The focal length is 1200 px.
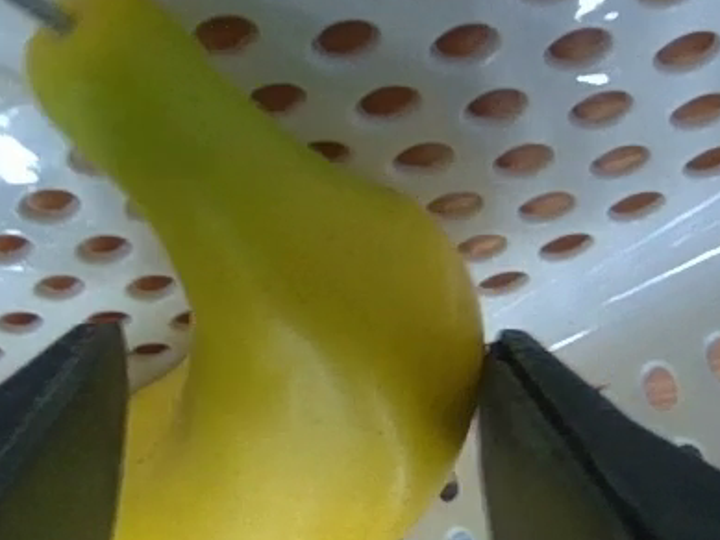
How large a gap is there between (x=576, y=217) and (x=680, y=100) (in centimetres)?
2.5

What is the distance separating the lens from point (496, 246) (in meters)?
0.16

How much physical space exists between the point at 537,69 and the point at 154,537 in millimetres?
71

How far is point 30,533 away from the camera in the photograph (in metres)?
0.10

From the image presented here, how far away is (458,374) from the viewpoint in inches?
5.20

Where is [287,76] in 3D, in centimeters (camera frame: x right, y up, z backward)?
(-0.8, 2.0, -12.4)

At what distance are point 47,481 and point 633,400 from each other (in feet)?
0.32

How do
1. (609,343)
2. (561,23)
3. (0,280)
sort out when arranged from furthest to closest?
(609,343)
(0,280)
(561,23)

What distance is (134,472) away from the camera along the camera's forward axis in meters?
0.15

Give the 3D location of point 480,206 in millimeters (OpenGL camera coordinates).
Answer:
(15, 8, -151)

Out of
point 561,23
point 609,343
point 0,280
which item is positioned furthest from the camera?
point 609,343

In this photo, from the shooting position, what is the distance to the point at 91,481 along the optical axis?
122mm

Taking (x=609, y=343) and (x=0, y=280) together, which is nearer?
(x=0, y=280)

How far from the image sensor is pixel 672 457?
0.331 ft

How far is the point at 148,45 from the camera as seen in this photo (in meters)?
0.11

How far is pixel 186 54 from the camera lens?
0.11 meters

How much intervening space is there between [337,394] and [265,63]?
35 mm

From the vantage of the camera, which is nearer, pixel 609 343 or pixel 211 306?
pixel 211 306

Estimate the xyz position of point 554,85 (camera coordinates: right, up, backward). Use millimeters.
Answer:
(21, 20, -131)

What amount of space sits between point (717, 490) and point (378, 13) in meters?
0.06

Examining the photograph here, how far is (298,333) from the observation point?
12.2 centimetres
